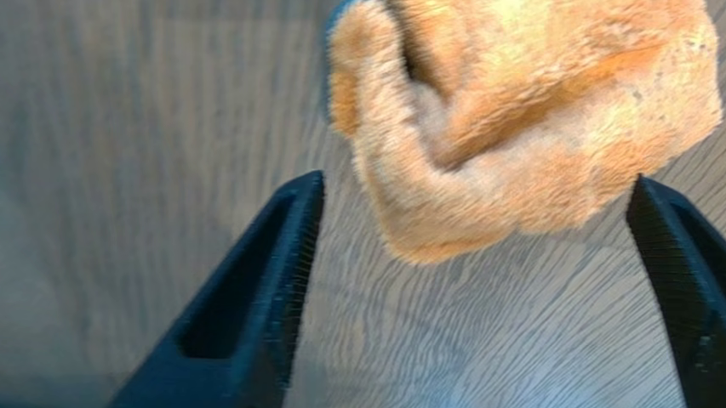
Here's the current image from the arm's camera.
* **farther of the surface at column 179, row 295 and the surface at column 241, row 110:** the surface at column 179, row 295
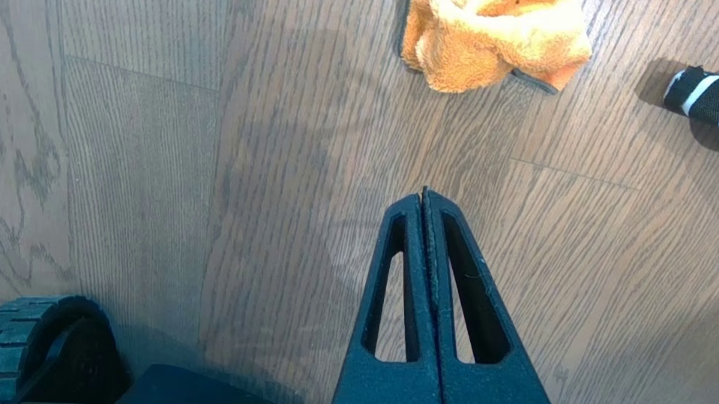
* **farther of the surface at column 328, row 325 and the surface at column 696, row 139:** the surface at column 328, row 325
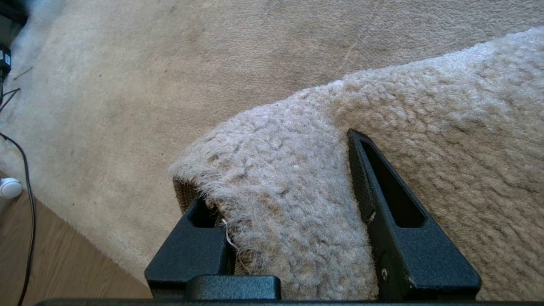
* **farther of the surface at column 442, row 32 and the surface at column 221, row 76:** the surface at column 221, row 76
